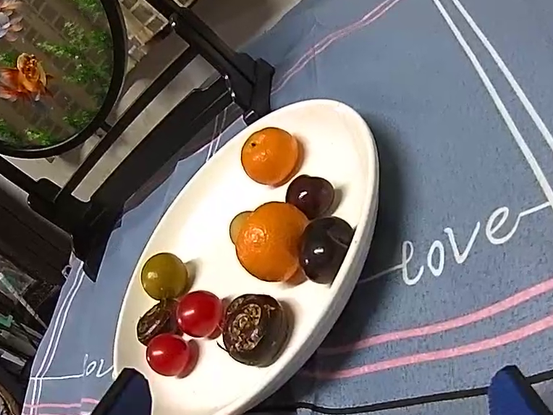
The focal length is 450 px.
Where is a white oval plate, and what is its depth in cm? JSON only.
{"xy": [338, 148], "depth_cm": 29.0}
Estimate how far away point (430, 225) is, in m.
0.218
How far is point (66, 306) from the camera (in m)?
0.564
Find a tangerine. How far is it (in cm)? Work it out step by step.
Pixel: (270, 154)
Edge pixels: (241, 156), (300, 156)
Apparent span = 300 - 241 = 59 px
Actual span ≈ 4.4 cm
Depth = focal length * actual span / apparent span = 450 * 4.4 / 59 = 33.6 cm
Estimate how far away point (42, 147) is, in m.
0.492
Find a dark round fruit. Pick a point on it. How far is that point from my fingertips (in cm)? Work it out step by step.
Where the fingertips would meet: pixel (327, 372), depth ≈ 12.9 cm
Dark round fruit: pixel (326, 239), depth ≈ 22.2 cm
Forward = object depth - fingertip depth = 22.2 - 12.9 = 9.3 cm
Right of the fingertips ≈ 0.1 cm
Down from the fingertips ≈ -4.2 cm
Straight-line distance = sqrt(forward^2 + right^2 + down^2) = sqrt(9.3^2 + 0.1^2 + (-4.2)^2) = 10.2 cm
